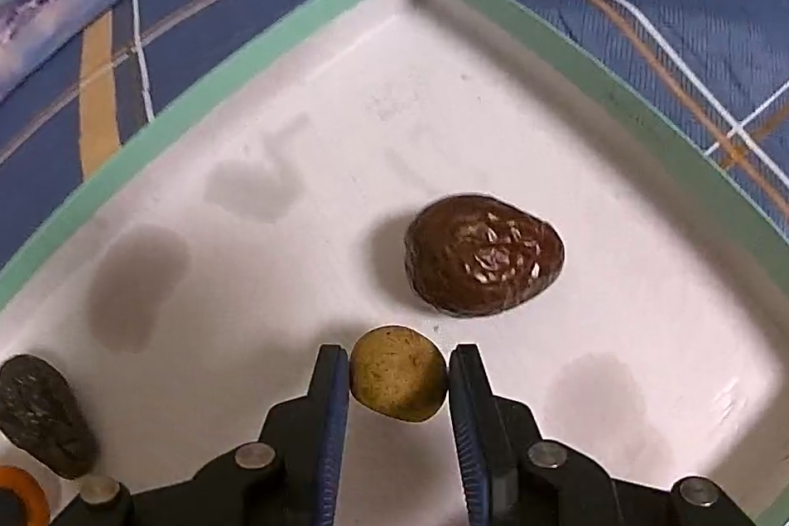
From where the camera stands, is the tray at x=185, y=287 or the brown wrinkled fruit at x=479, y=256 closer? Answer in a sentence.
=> From the camera's viewpoint, the closer of the tray at x=185, y=287 and the brown wrinkled fruit at x=479, y=256 is the brown wrinkled fruit.
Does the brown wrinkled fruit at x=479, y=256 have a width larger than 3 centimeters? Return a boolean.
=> True
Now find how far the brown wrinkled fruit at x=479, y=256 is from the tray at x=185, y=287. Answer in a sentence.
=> The 3D distance between the tray at x=185, y=287 and the brown wrinkled fruit at x=479, y=256 comes to 11.4 centimeters.
